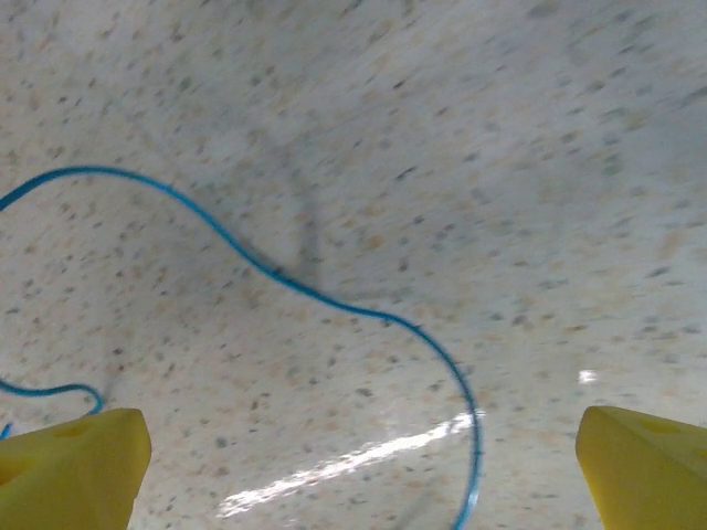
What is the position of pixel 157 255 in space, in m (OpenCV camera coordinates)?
(-0.060, -0.004, 0.130)

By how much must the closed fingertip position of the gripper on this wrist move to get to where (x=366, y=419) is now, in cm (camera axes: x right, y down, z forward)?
(0.2, 1.0, 3.6)

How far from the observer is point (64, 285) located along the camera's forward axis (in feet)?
0.45

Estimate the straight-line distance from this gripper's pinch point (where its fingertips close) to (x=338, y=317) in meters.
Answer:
0.04

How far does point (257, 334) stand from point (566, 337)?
0.09m

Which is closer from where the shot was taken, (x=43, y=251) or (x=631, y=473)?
(x=631, y=473)

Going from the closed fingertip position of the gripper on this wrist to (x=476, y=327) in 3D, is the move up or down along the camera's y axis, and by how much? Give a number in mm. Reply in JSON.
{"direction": "up", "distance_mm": 18}

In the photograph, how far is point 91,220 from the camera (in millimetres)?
131

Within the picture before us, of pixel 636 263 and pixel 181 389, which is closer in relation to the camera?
pixel 636 263

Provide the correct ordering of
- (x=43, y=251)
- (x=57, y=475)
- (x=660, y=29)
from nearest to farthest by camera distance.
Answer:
(x=57, y=475) < (x=660, y=29) < (x=43, y=251)

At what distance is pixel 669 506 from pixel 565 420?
5.5 centimetres

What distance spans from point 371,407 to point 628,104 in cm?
10.6

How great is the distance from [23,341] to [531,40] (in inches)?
6.97

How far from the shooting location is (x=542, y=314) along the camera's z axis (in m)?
0.12

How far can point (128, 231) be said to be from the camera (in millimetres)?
130

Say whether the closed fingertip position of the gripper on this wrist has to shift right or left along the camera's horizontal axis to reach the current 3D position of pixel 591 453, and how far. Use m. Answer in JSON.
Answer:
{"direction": "right", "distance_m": 0.048}

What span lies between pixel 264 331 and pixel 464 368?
5.9 centimetres

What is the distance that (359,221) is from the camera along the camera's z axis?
0.12 meters

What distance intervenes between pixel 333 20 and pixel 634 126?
0.268 ft

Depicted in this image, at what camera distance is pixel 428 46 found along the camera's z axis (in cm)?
11.1

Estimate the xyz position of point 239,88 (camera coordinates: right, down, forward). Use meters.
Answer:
(-0.032, -0.050, 0.119)

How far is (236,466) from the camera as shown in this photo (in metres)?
0.14

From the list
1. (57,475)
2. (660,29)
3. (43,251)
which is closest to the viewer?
(57,475)

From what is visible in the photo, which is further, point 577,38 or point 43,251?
point 43,251

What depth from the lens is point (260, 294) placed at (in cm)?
12.8

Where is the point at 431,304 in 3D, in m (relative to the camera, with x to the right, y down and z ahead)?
(0.021, 0.010, 0.121)

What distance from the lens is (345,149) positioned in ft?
0.39
